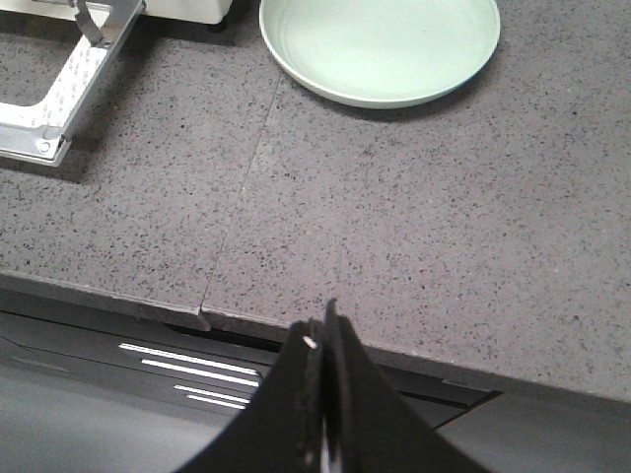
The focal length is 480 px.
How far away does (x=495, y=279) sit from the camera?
1.038 feet

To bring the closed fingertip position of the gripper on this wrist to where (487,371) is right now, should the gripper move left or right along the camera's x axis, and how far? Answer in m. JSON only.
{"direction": "right", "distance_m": 0.100}

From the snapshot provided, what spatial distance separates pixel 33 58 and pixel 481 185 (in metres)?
0.38

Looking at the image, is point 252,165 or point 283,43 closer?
point 252,165

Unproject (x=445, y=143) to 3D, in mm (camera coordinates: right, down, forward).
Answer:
(101, -62, 371)

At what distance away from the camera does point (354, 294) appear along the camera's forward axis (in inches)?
12.29

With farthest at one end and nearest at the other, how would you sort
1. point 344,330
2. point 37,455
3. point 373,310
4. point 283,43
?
1. point 37,455
2. point 283,43
3. point 373,310
4. point 344,330

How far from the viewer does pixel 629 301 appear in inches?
12.18

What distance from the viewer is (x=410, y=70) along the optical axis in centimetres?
40.2

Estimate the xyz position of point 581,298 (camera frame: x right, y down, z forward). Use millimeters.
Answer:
(170, 46, 310)

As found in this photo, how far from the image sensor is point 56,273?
1.049 ft

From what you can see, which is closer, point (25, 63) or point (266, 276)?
point (266, 276)

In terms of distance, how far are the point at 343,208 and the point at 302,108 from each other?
0.10 m

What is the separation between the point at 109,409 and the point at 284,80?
0.90 m

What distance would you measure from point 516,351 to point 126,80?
1.168ft

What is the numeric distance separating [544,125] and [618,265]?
120 mm

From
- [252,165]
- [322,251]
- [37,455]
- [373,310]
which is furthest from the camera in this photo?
[37,455]

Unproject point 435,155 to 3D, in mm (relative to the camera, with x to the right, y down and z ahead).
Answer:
(92, -52, 365)

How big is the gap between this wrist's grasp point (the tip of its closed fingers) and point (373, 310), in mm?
195

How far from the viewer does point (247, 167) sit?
0.36 metres

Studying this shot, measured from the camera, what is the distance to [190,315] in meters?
0.31

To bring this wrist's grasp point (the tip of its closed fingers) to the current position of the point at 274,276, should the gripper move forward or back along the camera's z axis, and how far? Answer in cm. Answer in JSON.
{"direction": "forward", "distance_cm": 20.2}

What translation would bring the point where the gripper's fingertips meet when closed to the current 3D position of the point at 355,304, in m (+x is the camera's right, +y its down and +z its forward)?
(0.024, 0.019, 0.192)

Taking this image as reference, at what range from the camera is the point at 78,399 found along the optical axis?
3.396 ft

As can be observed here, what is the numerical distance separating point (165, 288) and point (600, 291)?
27.9cm

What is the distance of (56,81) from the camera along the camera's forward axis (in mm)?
355

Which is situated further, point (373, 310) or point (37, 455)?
point (37, 455)
